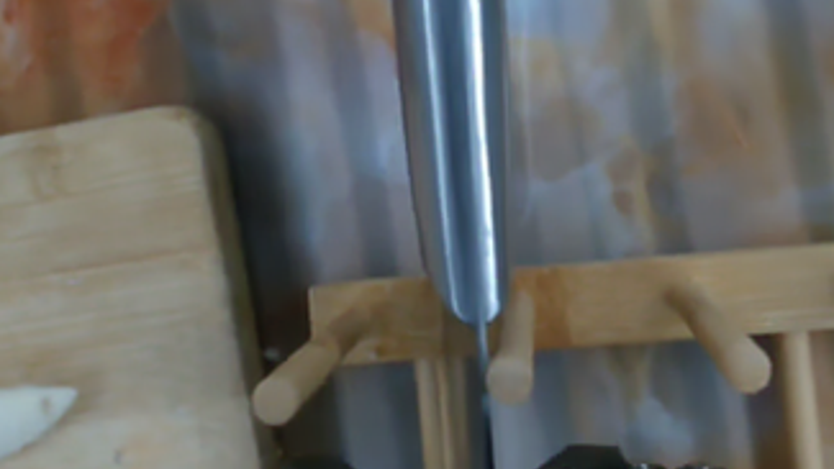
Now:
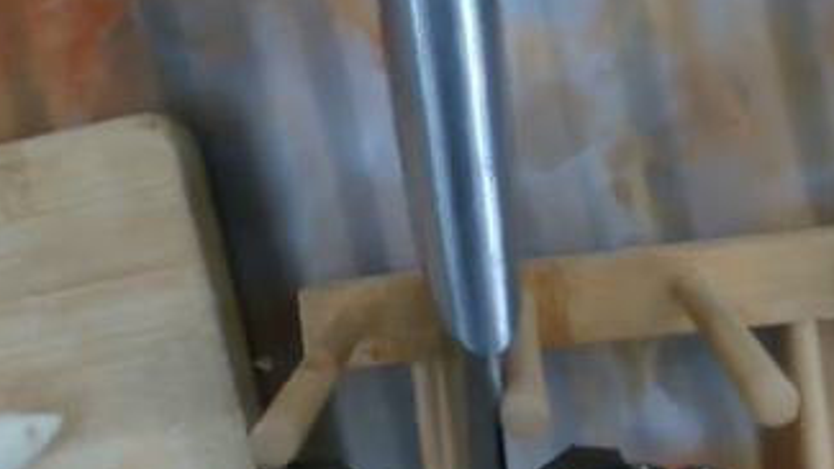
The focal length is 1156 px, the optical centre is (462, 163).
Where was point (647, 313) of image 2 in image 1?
[644, 319]
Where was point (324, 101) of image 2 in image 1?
[343, 104]
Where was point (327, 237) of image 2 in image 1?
[339, 234]
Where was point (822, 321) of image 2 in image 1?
[814, 332]
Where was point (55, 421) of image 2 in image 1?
[69, 396]
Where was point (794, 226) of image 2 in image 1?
[789, 241]
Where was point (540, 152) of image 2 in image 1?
[546, 161]
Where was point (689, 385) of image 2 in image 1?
[683, 395]
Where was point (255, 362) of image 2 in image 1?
[263, 352]
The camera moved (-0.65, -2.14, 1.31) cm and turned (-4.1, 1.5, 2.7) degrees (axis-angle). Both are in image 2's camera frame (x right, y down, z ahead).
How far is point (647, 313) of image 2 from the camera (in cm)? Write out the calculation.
Match in image 1: (644, 319)
Lens distortion: small
Corrected for the turn = (644, 319) rotated by (4.1, -1.5, -2.7) degrees = (617, 227)
Disparity in y = 227 - 313 = -86 px
Pixels from centre = 227 - 163 = 64 px
Depth = (focal length * move down - pixels from centre * move ahead) / disparity = (1156 * (-2.14) - 64 * 1.31) / (-86) = (-2473.84 - 83.84) / (-86) = -2557.68 / (-86) = 29.7 cm
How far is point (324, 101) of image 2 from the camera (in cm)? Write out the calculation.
Match in image 1: (343, 104)
Lens distortion: small
Corrected for the turn = (343, 104) rotated by (4.1, -1.5, -2.7) degrees = (307, 27)
Disparity in y = 27 - 101 = -74 px
Pixels from centre = 27 - 163 = -136 px
Depth = (focal length * move down - pixels from centre * move ahead) / disparity = (1156 * (-2.14) - (-136) * 1.31) / (-74) = (-2473.84 - (-178.16)) / (-74) = -2295.68 / (-74) = 31.0 cm
